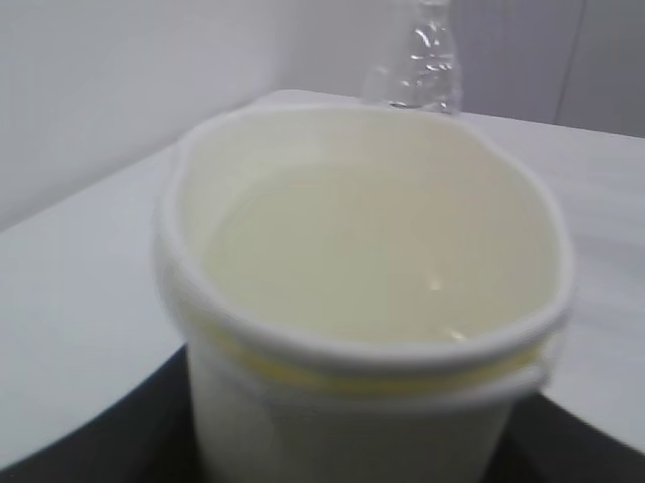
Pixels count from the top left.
Query: Is the spot at pixel (239,96) further away from the camera than the spot at pixel (1,203)?
Result: Yes.
Query: what depth is the spot at pixel (563,200) at
Answer in m. No need to be exact.
Result: 0.39
Query: Tell me the distance between the spot at pixel (602,325) and the spot at pixel (1,203). Answer in m. No need to be exact.
Result: 0.39
Query: Of the spot at pixel (77,21) and the spot at pixel (526,132), which sits deeper in the scene?
Result: spot at pixel (526,132)
